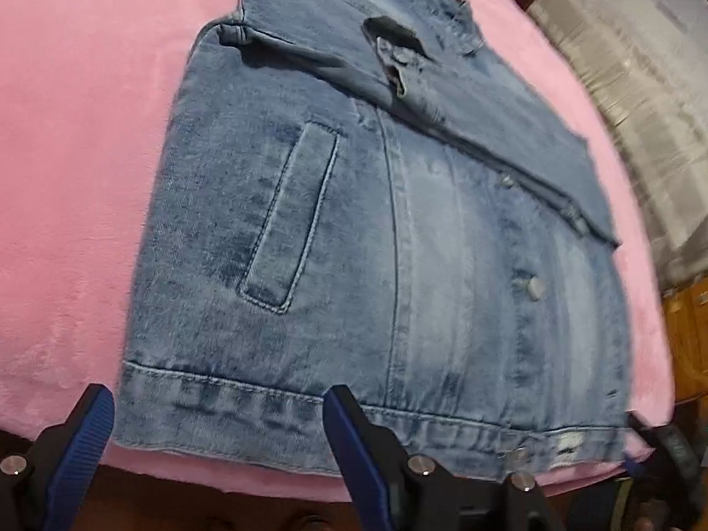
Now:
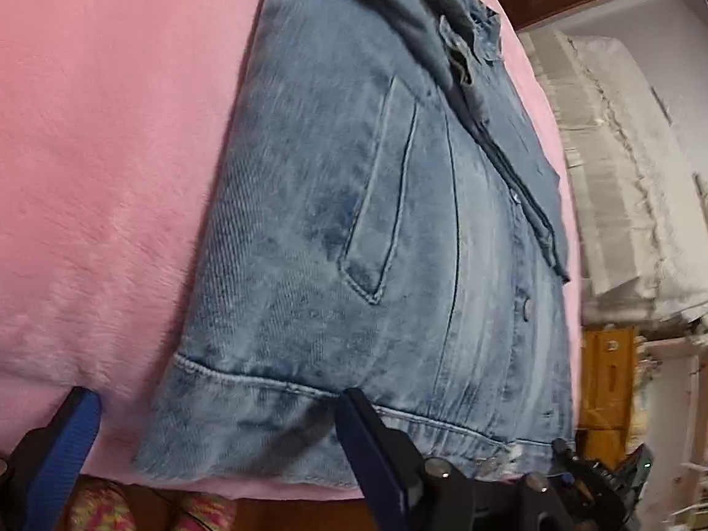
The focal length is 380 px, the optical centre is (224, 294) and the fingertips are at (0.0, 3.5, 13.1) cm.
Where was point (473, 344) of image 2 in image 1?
[441, 334]
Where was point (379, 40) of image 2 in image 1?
[295, 95]
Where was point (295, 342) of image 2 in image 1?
[206, 347]
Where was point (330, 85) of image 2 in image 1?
[215, 163]
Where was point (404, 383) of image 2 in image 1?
[336, 376]
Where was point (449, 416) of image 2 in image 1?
[424, 407]
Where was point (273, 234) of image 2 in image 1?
[173, 278]
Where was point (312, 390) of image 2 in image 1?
[233, 382]
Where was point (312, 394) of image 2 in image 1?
[233, 385]
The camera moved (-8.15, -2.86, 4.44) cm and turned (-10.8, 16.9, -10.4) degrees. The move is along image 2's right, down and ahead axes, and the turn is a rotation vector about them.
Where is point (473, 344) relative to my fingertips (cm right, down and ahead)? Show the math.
Same point in image 1: (441, 334)
Lens distortion: too large to triangulate
Depth by eye: about 18.4 cm
Right of the camera: about 14.4 cm
Down from the camera: about 2.9 cm
Offset = (right, down, depth) - fingertips = (14.4, 2.9, 18.4) - (0.0, 3.5, 13.1) = (14.4, -0.6, 5.3) cm
Would closing now pinch that exact spot? no
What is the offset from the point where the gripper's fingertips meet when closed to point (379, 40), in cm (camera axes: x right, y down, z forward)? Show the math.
Same point in image 1: (295, 95)
Lens distortion: too large to triangulate
Depth by eye: about 17.5 cm
Right of the camera: about 9.3 cm
Down from the camera: about -15.2 cm
Offset = (right, down, depth) - fingertips = (9.3, -15.2, 17.5) - (0.0, 3.5, 13.1) = (9.3, -18.7, 4.4) cm
Would closing now pinch that exact spot? no
